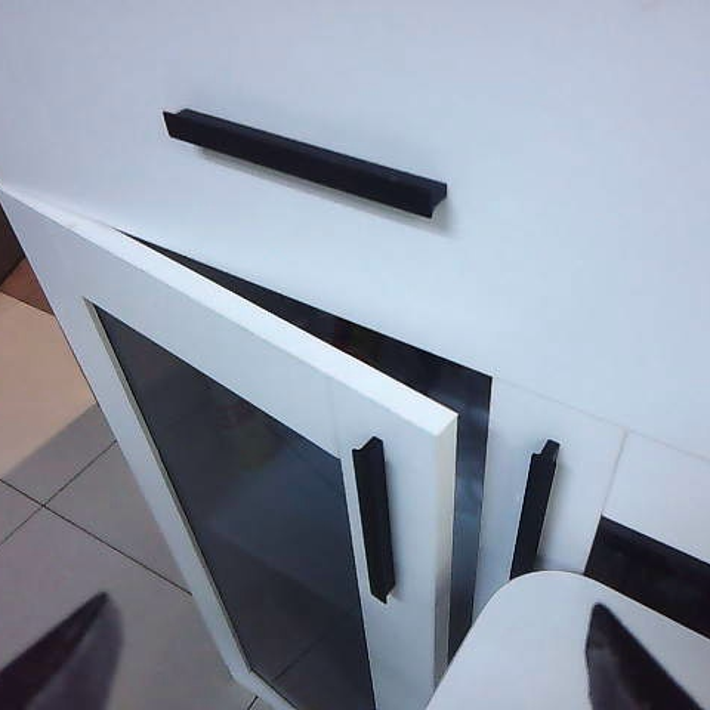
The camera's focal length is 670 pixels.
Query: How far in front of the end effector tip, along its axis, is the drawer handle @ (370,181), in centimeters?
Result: 21.4 cm from the fingertips.
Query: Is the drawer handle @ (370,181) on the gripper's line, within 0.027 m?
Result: Yes.
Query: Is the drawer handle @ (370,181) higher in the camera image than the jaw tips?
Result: Yes.
